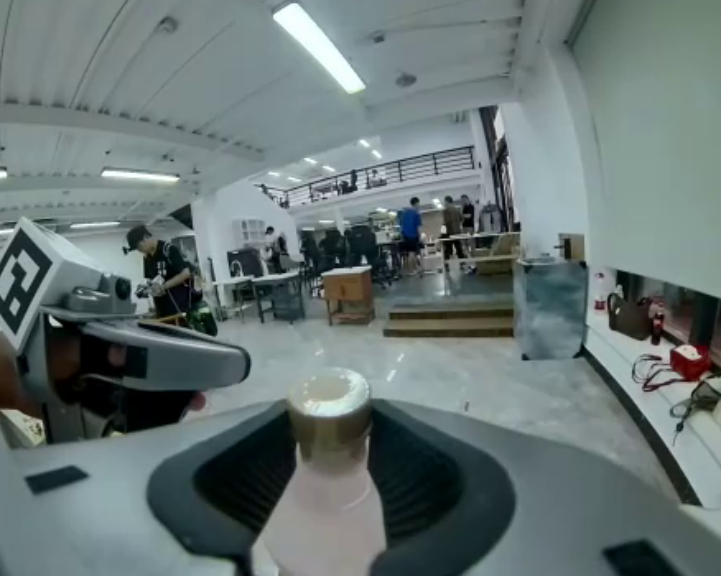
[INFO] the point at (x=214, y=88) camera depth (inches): 68
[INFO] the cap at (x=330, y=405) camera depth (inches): 4
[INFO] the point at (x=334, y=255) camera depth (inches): 168
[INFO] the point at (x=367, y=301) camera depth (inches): 129
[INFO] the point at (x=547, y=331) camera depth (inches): 70
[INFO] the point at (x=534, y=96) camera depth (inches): 74
